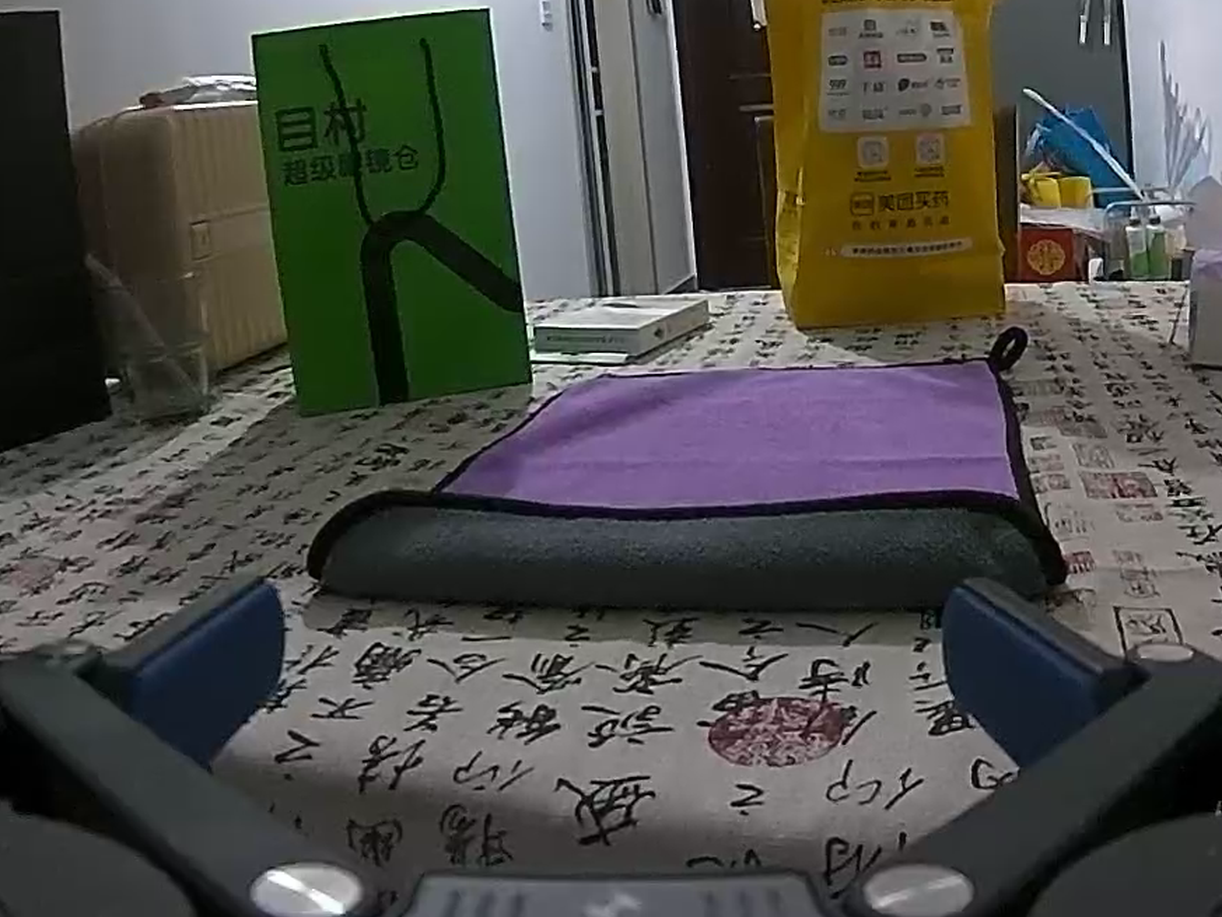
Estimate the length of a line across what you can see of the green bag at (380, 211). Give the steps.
True size: about 17.2 cm
Edges: (271, 225), (510, 196)
Size in pixels = sqrt((510 - 271)^2 + (225 - 196)^2) = 241 px
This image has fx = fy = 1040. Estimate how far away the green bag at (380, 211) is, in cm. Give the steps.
Distance = focal length * true size / size in pixels = 1040 * 17.2 / 241 = 74.2 cm
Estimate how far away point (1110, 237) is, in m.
2.184
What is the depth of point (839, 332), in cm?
84.0
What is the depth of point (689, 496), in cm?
48.9
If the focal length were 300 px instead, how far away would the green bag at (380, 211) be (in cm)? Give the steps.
Distance = focal length * true size / size in pixels = 300 * 17.2 / 241 = 21.4 cm
